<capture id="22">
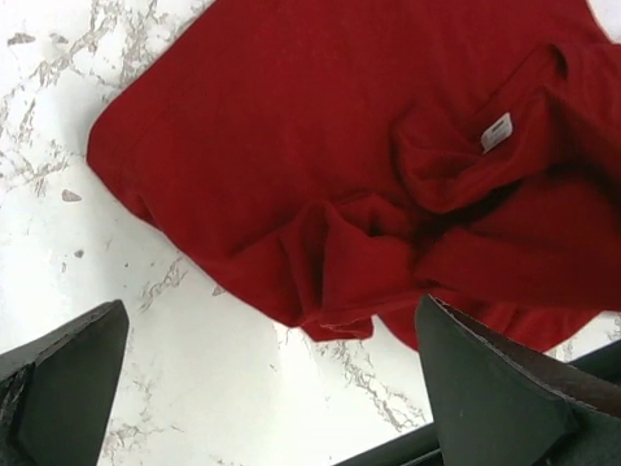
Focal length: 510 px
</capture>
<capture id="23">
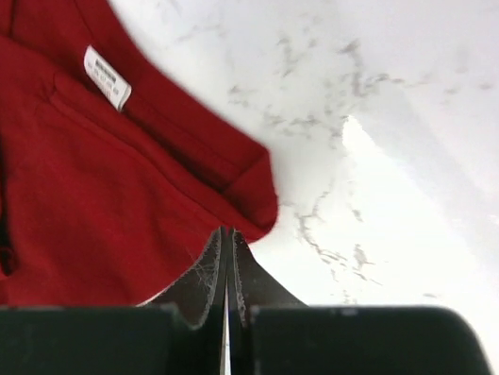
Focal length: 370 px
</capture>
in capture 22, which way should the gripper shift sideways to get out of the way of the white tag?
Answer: Left.
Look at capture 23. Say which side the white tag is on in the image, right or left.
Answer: Left.
